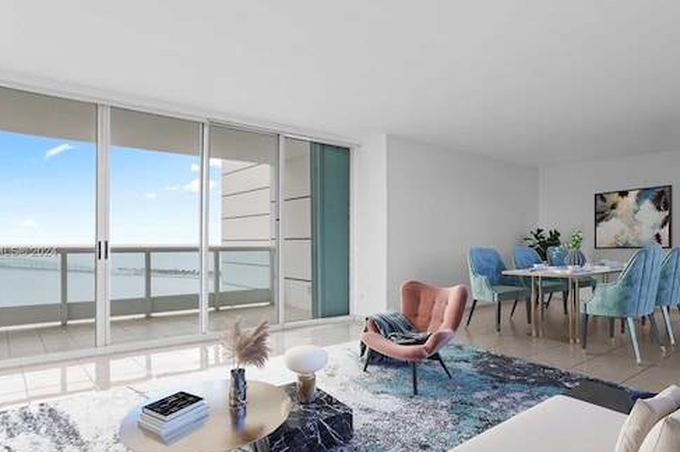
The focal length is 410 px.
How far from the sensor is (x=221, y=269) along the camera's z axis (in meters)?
5.45

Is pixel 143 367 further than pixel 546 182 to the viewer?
No

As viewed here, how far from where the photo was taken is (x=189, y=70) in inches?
144

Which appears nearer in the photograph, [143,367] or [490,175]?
[143,367]

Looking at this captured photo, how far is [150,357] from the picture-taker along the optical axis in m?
3.89

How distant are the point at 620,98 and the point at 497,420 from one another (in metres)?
3.73

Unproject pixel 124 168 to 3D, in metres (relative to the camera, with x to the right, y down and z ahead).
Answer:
(-2.38, -0.63, 4.49)

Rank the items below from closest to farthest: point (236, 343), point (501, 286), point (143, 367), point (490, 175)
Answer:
point (236, 343), point (143, 367), point (501, 286), point (490, 175)

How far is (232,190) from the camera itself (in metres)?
5.42

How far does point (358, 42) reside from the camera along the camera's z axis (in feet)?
10.5

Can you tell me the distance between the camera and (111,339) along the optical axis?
165 inches

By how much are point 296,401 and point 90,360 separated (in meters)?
2.62

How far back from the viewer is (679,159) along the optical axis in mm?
6727

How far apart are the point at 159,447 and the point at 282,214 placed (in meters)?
4.00

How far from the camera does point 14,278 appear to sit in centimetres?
391

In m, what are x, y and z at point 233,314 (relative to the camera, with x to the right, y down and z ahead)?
(-1.47, 1.23, 5.53)

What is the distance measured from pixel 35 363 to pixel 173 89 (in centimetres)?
291

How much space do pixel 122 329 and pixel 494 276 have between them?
16.2 feet

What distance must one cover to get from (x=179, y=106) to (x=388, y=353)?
3.45 meters

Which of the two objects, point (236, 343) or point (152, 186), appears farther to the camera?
point (152, 186)

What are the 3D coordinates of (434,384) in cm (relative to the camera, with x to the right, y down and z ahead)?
(74, 125, 316)

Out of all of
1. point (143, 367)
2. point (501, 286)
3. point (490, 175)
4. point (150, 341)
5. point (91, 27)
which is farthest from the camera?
point (490, 175)

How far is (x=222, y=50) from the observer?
3315 mm
